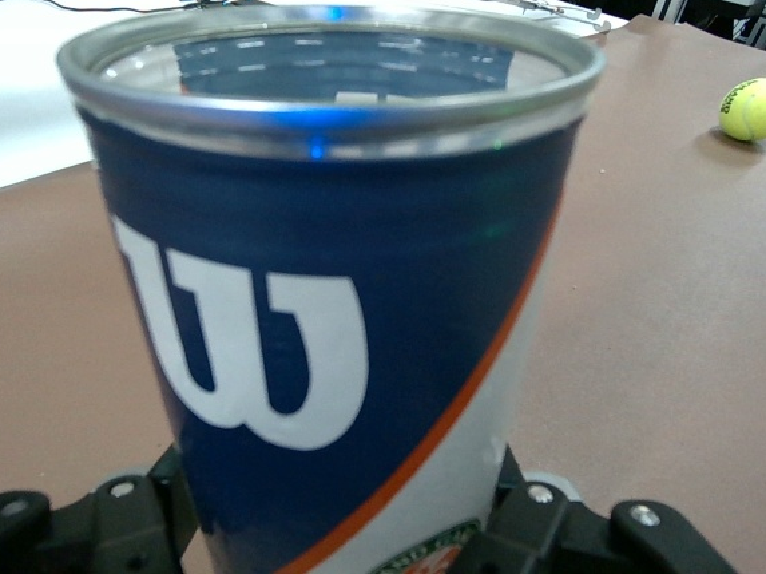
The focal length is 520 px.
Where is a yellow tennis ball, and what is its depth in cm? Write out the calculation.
Pixel: (757, 106)
Opposite edges: (756, 79), (756, 139)
Span in pixels = 139 - 79 = 60 px
Physical span ≈ 6.6 cm
Depth = focal length × physical span / span in pixels = 520 × 6.6 / 60 = 57.2 cm
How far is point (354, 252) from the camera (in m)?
0.07
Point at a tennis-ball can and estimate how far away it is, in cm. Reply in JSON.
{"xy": [332, 179], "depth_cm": 6.2}
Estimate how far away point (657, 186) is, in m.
0.49
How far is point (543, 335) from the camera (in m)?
0.32
